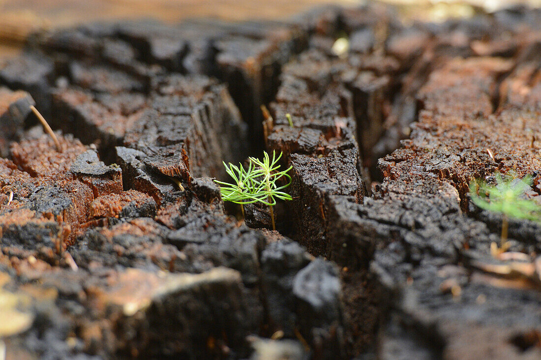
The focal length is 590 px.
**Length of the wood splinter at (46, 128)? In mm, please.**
approximately 24mm

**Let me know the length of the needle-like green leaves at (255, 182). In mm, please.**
approximately 29mm

